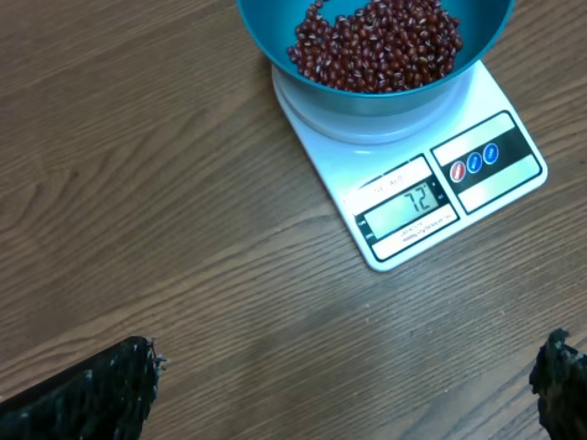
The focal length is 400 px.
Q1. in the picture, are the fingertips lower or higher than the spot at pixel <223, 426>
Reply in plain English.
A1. In the picture, the fingertips appear higher than the spot at pixel <223, 426>.

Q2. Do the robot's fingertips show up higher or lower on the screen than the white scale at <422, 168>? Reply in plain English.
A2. The robot's fingertips are lower in the photo.

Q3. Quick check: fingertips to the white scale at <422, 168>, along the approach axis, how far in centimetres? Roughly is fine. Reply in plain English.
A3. The gripper's remaining advance to be level with the white scale at <422, 168> is 21cm.

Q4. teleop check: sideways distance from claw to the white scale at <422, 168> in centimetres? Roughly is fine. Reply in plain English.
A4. The side offset from the fingertips to the white scale at <422, 168> works out to 5cm right.

